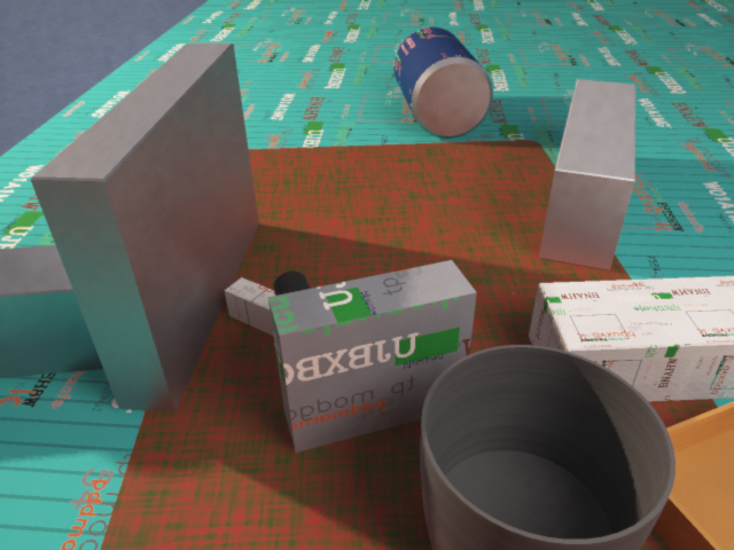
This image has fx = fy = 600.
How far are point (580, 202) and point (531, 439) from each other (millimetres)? 165
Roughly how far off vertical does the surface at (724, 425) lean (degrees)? 1
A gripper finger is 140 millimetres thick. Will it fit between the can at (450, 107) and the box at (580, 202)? No.
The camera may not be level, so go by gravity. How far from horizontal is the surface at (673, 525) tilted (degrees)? 90
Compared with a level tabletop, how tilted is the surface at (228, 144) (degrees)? 90
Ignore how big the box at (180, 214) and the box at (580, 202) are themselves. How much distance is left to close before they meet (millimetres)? 196
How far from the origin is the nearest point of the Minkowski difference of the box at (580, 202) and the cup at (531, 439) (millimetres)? 157
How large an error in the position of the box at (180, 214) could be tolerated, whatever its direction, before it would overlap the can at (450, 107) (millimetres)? 187
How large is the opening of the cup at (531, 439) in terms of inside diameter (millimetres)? 81
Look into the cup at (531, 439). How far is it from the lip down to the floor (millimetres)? 59
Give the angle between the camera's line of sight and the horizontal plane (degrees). 36
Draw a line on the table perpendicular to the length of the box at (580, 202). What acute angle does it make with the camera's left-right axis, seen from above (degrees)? 21
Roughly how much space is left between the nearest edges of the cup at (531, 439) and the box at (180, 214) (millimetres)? 126
